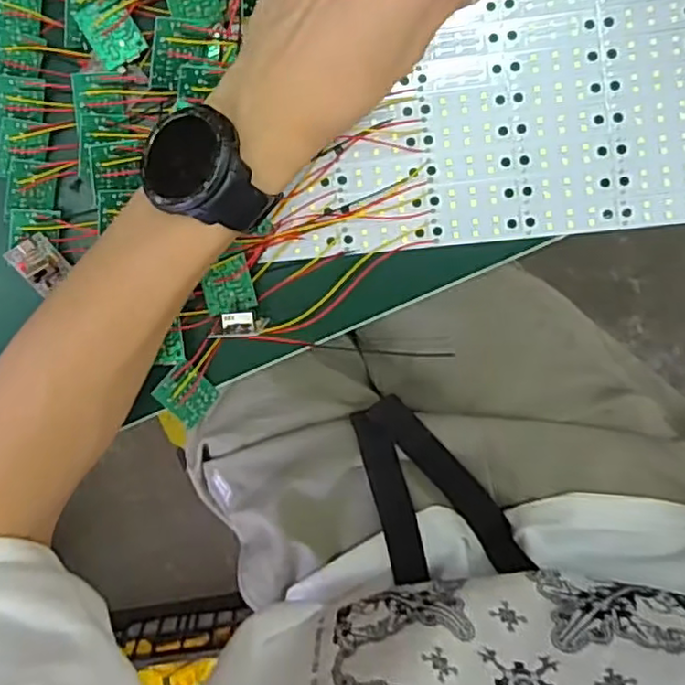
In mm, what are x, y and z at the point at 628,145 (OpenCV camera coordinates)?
(138, -103, 346)

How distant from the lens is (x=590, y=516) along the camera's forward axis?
49.1cm

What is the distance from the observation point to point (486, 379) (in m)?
0.516

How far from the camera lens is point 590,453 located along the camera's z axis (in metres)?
0.508

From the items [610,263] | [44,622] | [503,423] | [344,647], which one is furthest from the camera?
[610,263]

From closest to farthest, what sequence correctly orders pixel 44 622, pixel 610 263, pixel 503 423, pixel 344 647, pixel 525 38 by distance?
pixel 44 622 < pixel 525 38 < pixel 344 647 < pixel 503 423 < pixel 610 263

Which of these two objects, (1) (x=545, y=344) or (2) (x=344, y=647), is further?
(1) (x=545, y=344)

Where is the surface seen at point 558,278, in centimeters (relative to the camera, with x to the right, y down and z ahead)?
(32.4, -11.9, 111.8)

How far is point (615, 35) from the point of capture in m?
0.332

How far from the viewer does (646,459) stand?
20.53 inches

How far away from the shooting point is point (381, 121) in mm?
328

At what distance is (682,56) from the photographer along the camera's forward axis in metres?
0.338

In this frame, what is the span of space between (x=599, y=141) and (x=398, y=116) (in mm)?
99

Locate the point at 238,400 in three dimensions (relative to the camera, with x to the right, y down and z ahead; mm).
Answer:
(-89, 42, 526)

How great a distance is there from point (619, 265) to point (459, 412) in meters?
0.746

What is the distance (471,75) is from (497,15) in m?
0.032

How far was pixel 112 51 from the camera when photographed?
0.292 m

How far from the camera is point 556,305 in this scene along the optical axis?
566mm

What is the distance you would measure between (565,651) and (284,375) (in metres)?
0.235

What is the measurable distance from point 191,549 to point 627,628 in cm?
98.5

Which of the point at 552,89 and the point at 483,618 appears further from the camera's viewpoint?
the point at 483,618

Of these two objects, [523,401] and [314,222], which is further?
[523,401]

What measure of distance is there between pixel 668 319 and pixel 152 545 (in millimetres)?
950
